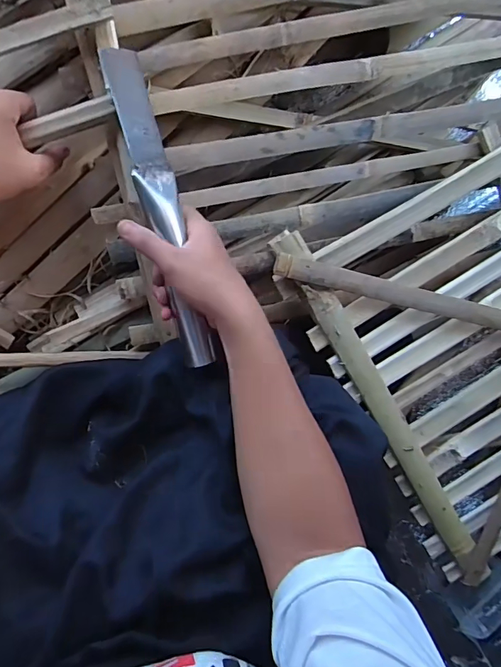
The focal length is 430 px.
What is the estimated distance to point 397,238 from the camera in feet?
1.602

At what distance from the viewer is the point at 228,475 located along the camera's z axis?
388mm

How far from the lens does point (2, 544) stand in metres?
0.371

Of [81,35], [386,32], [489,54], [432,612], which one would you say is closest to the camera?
[81,35]

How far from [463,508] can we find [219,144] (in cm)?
57.5

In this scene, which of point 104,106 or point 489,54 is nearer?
point 104,106

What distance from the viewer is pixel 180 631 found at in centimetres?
37.5

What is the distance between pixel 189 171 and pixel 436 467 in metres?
0.444

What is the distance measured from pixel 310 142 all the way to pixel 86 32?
214 millimetres

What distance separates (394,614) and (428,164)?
43.3 cm

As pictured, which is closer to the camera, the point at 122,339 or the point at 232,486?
the point at 232,486

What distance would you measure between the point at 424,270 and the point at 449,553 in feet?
1.211

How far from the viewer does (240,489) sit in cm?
37.7

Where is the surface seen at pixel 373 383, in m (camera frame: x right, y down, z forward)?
(0.140, 0.058, 0.489)

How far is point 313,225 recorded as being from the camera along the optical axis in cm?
46.3

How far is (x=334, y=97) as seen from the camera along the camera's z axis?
0.564m

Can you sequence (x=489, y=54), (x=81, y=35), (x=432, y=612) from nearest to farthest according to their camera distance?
(x=81, y=35) < (x=489, y=54) < (x=432, y=612)

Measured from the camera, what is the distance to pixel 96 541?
1.307ft

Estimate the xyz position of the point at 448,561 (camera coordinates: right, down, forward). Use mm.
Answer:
(260, 299, 559)

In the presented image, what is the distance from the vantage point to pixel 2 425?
411mm

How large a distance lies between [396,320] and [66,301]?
1.200 feet

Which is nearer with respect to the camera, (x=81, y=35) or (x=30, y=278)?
(x=81, y=35)

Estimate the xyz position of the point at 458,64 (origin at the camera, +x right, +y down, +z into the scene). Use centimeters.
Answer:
(21.7, -27.9, 45.6)
